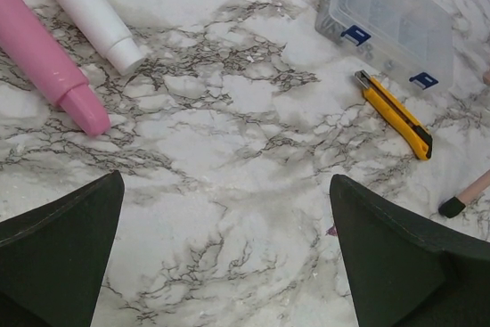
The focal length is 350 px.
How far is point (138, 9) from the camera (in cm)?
32.7
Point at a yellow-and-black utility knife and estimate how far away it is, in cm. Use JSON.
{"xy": [392, 110], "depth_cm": 42.7}
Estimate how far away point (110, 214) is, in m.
0.135
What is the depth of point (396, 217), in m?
0.095
